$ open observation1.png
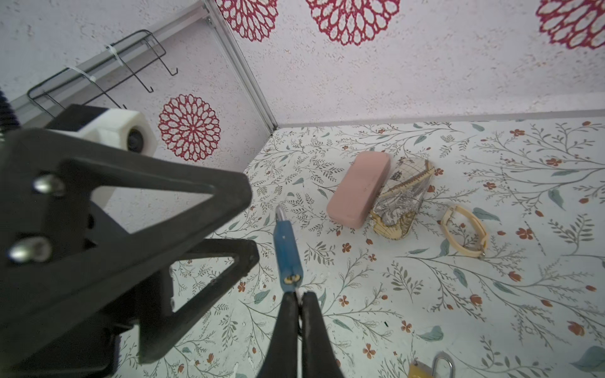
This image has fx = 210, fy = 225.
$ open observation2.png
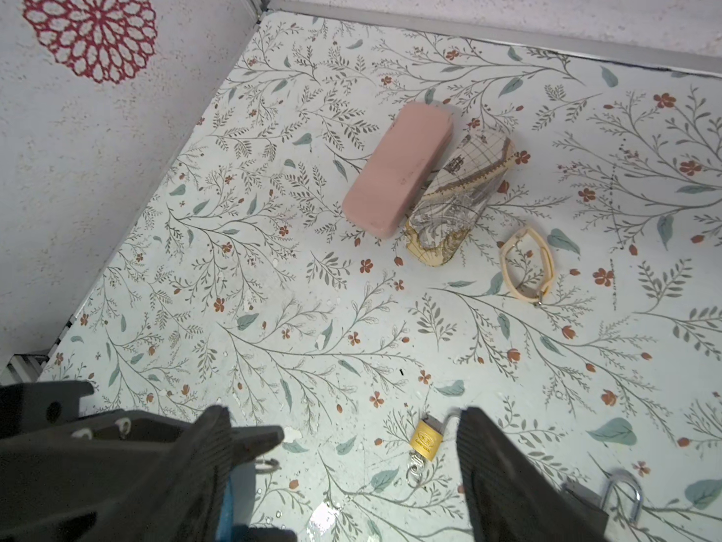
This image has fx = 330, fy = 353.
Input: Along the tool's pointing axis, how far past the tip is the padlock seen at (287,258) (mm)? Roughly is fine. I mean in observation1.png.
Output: The padlock seen at (287,258): 10 millimetres.
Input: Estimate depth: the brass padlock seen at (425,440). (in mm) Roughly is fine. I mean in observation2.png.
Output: Roughly 314 millimetres from the viewpoint.
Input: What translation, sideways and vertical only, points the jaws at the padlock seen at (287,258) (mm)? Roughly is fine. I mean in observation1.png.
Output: 5 millimetres to the left and 16 millimetres up, then it's aligned.
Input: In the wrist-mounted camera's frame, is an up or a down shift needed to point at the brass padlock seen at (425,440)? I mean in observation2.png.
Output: Should be down.
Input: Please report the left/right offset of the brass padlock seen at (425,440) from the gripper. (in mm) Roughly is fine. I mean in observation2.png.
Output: Best guess: 79 millimetres to the right.
